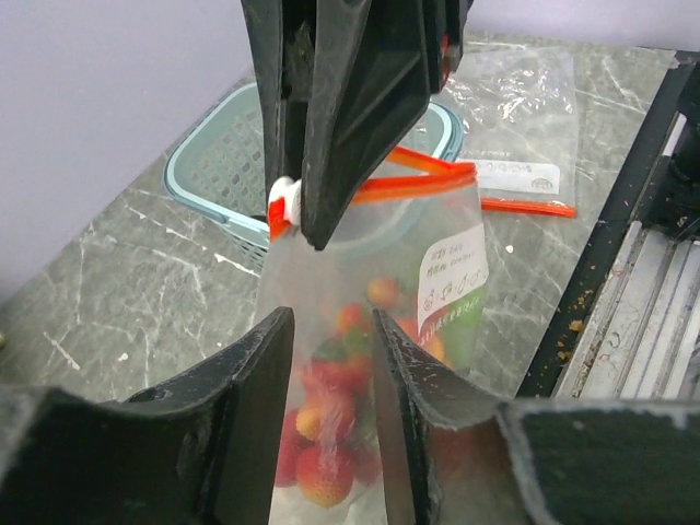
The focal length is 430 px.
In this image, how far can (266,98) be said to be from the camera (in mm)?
142

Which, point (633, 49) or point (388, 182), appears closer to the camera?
point (388, 182)

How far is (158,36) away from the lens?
698 millimetres

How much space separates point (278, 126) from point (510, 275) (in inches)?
15.89

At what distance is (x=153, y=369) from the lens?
1.724ft

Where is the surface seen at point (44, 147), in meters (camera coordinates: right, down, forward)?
(-0.450, -0.175, 0.626)

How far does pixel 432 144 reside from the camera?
440mm

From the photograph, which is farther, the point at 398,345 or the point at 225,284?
the point at 225,284

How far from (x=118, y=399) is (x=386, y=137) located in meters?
0.126

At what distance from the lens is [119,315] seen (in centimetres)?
59.0

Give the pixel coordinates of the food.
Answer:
[335,421]

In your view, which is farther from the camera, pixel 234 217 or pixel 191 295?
pixel 191 295

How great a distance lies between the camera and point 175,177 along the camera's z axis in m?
0.446

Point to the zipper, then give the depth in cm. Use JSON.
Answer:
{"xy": [421, 182], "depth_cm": 19.5}

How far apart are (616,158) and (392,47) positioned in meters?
0.511

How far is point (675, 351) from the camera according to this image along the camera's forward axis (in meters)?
0.401

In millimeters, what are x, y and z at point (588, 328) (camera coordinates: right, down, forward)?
(244, 64, 433)

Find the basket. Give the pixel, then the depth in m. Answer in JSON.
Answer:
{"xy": [219, 164], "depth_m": 0.502}

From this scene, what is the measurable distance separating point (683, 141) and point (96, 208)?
84.8cm

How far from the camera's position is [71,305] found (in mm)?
621
